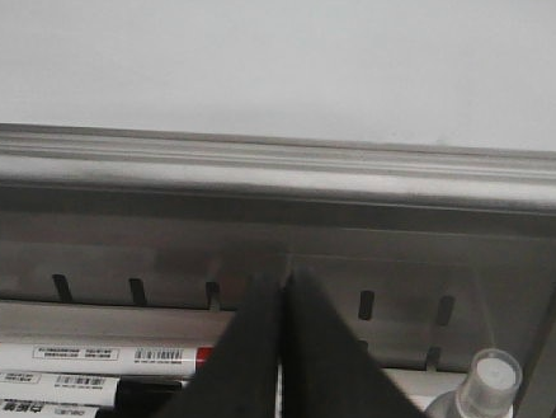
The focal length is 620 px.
What lateral offset separates the white spray bottle at x=486, y=395 from the gripper's fingertips? -> Close to 71mm right.
wrist cam says up or down from the gripper's centerline for the white spray bottle at x=486, y=395? -> Looks like down.
What is the remaining forward travel for the fingers to reach the white spray bottle at x=486, y=395? -> Around 80mm forward.
